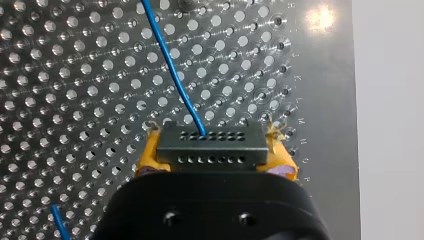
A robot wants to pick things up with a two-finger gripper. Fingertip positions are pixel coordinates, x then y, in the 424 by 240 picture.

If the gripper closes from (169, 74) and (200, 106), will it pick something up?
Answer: Yes

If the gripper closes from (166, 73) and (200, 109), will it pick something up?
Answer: Yes

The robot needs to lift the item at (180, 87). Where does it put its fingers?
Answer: [[133, 31], [204, 97]]

